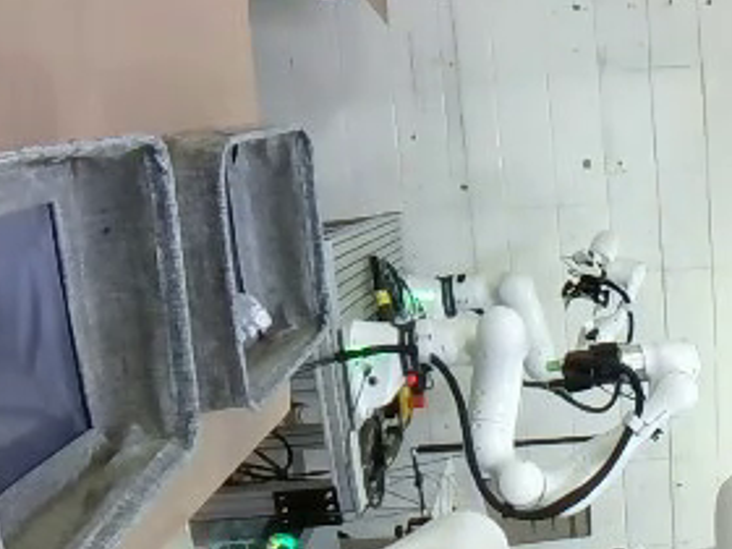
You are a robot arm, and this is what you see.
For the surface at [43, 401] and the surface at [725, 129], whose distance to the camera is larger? The surface at [725, 129]
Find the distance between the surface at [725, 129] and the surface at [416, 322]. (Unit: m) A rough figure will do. 1.9 m
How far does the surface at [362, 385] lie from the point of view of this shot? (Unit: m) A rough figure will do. 2.0 m
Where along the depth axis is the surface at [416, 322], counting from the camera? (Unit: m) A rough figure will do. 2.1 m
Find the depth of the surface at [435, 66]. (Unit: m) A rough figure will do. 3.5 m
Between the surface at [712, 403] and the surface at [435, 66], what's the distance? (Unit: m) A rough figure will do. 1.7 m
